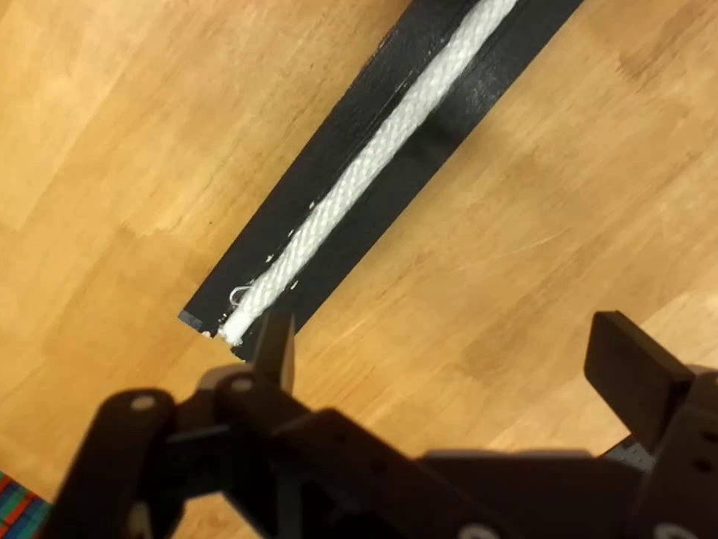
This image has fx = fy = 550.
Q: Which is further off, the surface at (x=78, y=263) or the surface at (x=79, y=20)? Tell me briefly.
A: Farther: the surface at (x=78, y=263)
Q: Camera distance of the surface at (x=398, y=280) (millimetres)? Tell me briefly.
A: 400 millimetres, roughly.
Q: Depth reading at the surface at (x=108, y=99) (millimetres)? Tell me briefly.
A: Its depth is about 359 millimetres.
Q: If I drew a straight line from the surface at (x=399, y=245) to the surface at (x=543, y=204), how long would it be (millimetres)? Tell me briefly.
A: Roughly 101 millimetres in a straight line.
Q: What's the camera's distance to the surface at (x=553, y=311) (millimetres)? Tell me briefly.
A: It's 405 millimetres away.
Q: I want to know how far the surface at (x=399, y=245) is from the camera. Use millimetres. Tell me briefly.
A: Around 390 millimetres.
